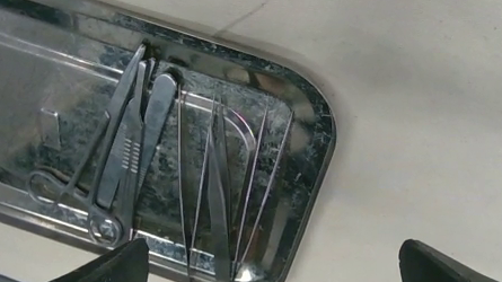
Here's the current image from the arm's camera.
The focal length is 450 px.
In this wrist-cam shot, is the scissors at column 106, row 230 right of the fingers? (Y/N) N
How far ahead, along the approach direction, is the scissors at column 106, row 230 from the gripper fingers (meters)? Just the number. 0.083
